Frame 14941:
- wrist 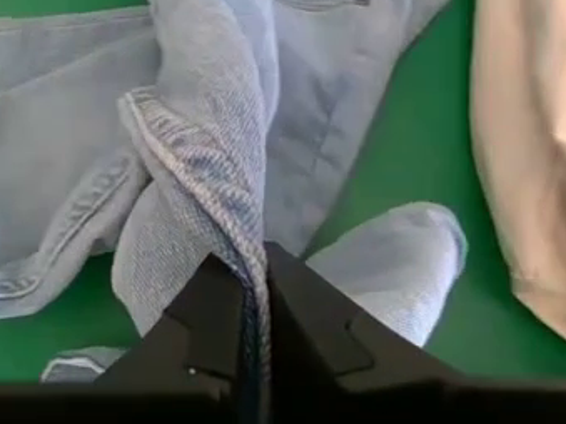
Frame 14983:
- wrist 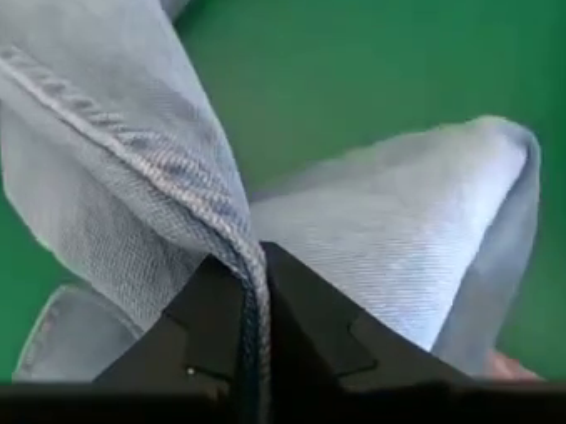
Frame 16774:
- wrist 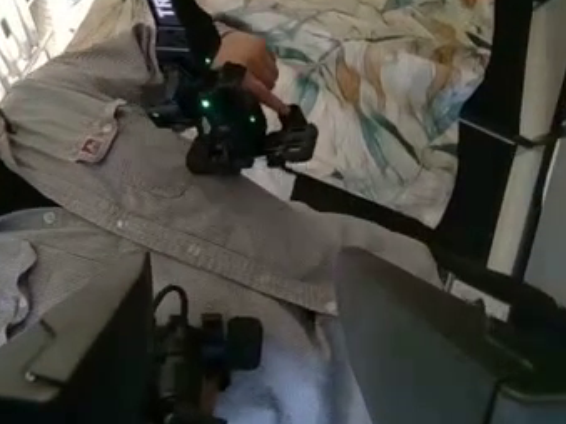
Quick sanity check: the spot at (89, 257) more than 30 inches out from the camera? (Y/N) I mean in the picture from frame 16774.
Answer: N
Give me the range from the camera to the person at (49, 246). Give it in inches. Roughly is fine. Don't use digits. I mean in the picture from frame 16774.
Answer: twenty-five inches
